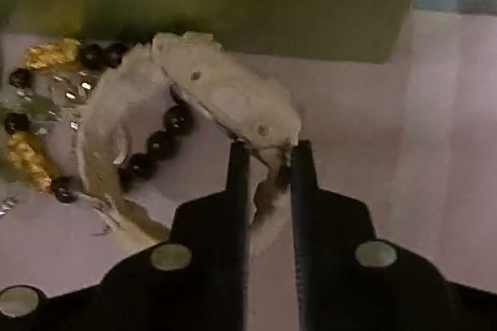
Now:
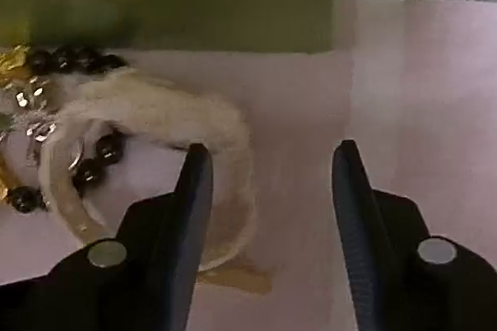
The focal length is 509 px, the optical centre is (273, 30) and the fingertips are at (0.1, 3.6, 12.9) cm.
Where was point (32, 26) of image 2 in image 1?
[85, 20]
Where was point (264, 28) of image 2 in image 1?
[329, 37]
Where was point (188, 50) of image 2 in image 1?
[245, 52]
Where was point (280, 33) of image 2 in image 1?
[345, 42]
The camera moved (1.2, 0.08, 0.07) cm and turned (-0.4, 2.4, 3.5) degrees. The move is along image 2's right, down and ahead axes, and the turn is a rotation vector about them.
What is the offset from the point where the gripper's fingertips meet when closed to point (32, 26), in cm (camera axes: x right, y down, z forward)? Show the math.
Same point in image 1: (85, 20)
Lens distortion: too large to triangulate
Depth by eye: about 14.4 cm
Right of the camera: about -7.4 cm
Down from the camera: about -0.1 cm
From the fingertips = (right, down, depth) - fingertips = (-7.4, -0.1, 14.4) - (0.1, 3.6, 12.9) = (-7.5, -3.7, 1.5) cm
Would closing now pinch that exact spot? no
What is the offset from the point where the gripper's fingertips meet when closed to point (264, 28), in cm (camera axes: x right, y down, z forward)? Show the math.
Same point in image 1: (329, 37)
Lens distortion: small
Corrected for the turn = (329, 37) rotated by (0.4, -2.4, -3.5) degrees = (308, 31)
Disparity in x = 308 - 264 = 44 px
Pixels from centre = 308 - 273 = 35 px
Depth = (focal length * move right - pixels from centre * move ahead) / disparity = (509 * 1.2 - 35 * 0.07) / 44 = (610.8 - 2.45) / 44 = 608.35 / 44 = 13.8 cm
Right of the camera = (x - centre x) * depth / focal length = (264 - 273) * 13.8 / 509 = -0.2 cm
Down from the camera = (y - centre y) * depth / focal length = (28 - 30) * 13.8 / 509 = -0.1 cm
From the fingertips = (right, down, depth) - fingertips = (-0.2, -0.1, 13.8) - (0.1, 3.6, 12.9) = (-0.3, -3.7, 0.9) cm
Would closing now pinch that exact spot? no
